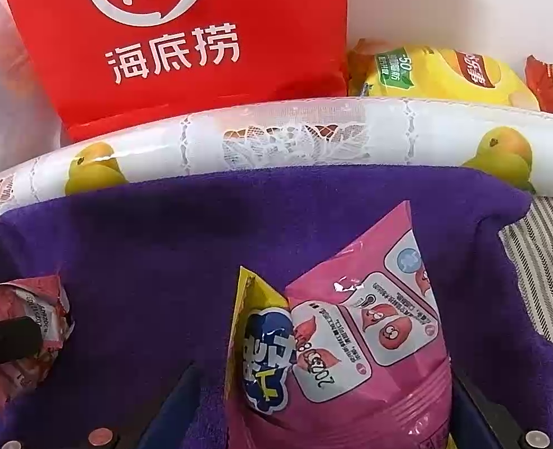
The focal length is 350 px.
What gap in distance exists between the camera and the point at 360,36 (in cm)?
28.3

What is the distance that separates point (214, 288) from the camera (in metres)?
0.18

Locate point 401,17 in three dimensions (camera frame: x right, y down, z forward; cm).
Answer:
(10.6, -19.7, 26.3)

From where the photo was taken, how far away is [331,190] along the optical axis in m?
0.18

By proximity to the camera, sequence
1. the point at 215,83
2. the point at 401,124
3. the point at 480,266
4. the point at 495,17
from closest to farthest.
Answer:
the point at 480,266 < the point at 401,124 < the point at 215,83 < the point at 495,17

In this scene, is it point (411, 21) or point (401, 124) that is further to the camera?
point (411, 21)

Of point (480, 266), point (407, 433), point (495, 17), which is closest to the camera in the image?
point (407, 433)

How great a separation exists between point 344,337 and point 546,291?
6.16 inches

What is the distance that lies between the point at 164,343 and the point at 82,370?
0.05 metres

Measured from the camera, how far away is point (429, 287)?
0.286 feet

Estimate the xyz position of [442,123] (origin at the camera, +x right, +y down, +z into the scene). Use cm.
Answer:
(8.9, -5.9, 17.0)

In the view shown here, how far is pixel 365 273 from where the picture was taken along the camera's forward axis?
0.10 metres

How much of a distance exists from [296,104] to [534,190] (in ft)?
0.53

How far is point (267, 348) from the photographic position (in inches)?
3.48

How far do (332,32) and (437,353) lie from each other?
18.4cm

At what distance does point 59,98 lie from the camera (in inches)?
8.72

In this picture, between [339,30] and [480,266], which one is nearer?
[480,266]

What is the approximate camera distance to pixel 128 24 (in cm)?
17.9

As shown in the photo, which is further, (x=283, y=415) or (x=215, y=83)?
(x=215, y=83)

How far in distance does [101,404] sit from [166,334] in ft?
0.17

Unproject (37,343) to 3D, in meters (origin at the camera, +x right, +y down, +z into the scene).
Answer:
(-0.117, 0.051, 0.130)

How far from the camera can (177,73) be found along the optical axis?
208mm
